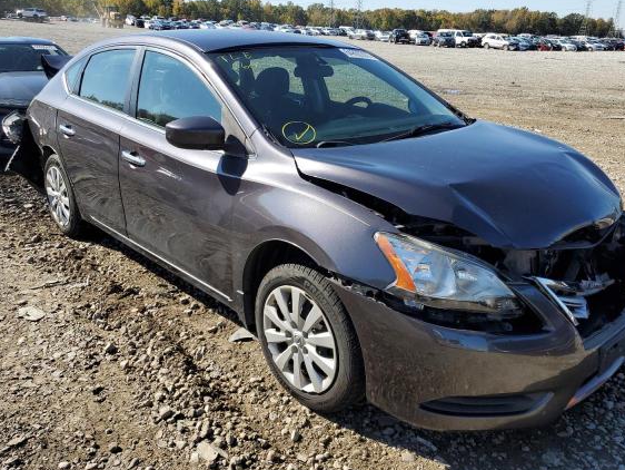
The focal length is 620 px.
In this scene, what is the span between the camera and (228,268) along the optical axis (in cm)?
334

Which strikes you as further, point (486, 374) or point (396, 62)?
point (396, 62)

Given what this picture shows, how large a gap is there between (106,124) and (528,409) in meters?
3.23

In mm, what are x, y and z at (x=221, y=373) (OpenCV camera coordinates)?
(-504, 770, 3430)

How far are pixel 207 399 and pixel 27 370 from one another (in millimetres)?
1082

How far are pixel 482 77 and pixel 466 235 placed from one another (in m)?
22.3

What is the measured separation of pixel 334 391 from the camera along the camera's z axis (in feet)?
9.38

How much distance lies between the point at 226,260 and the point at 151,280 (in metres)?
1.48

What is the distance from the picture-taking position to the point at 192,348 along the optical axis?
12.1 feet

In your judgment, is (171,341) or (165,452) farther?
(171,341)

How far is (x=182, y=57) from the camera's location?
12.3 feet

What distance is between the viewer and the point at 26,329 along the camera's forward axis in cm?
389

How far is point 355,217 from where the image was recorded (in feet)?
8.77

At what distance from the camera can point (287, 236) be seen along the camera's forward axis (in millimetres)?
2894

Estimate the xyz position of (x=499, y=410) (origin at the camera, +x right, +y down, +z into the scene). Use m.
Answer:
(0.76, 0.71, 2.48)

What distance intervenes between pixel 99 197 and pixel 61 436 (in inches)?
79.8

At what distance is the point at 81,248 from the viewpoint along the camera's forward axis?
17.0 feet

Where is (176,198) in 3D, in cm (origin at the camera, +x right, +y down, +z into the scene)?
(-79, -21, 359)

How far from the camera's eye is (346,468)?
8.90 ft

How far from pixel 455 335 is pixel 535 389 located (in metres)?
0.39

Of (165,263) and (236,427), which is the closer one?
(236,427)

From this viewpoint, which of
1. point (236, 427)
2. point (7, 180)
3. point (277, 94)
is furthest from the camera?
point (7, 180)

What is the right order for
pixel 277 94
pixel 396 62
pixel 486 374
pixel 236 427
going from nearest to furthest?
pixel 486 374
pixel 236 427
pixel 277 94
pixel 396 62
